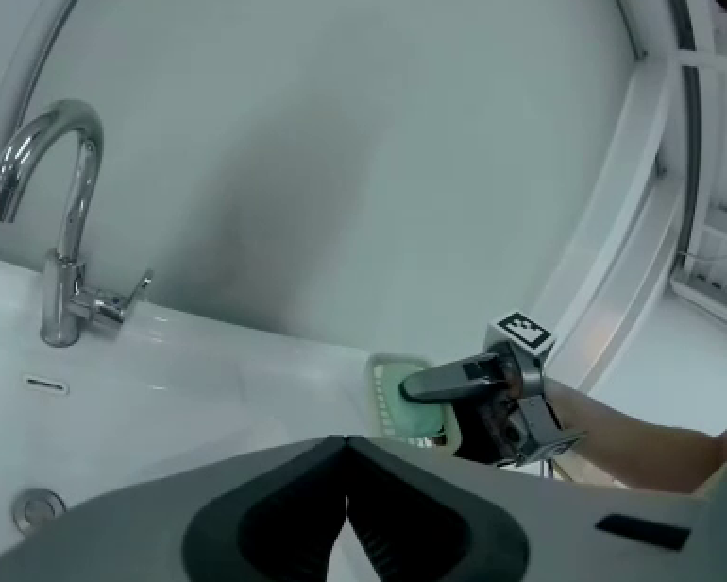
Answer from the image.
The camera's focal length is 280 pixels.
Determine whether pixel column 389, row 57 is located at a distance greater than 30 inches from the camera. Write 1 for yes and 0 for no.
0
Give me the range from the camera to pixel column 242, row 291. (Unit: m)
It's roughly 0.537 meters from the lens.
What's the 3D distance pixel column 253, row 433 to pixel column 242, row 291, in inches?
About 11.1 inches.
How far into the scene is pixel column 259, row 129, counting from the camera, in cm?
About 43.3 centimeters.
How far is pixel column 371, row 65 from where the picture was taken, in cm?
Pixel column 371, row 65 sits about 46.7 centimeters away.
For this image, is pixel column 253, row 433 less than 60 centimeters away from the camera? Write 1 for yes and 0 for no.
1
